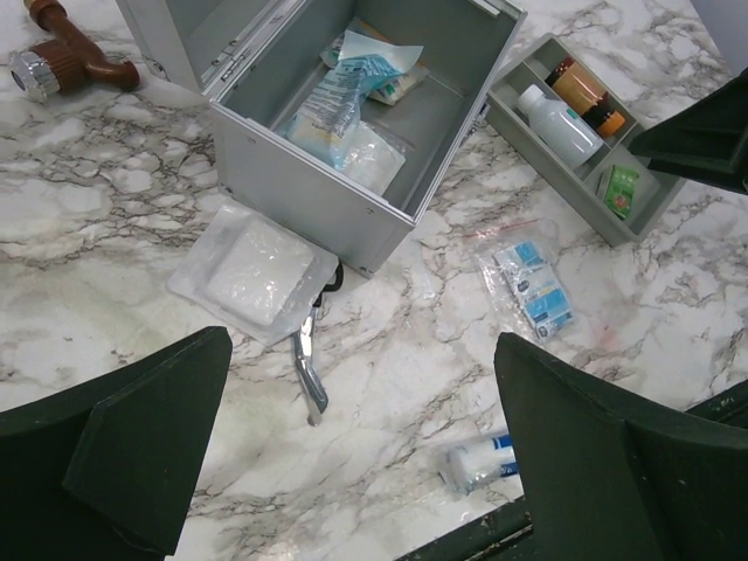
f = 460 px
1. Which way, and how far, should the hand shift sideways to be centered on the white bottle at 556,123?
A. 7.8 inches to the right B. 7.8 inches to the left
A
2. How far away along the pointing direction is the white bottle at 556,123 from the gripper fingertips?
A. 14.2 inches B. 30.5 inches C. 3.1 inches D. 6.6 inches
A
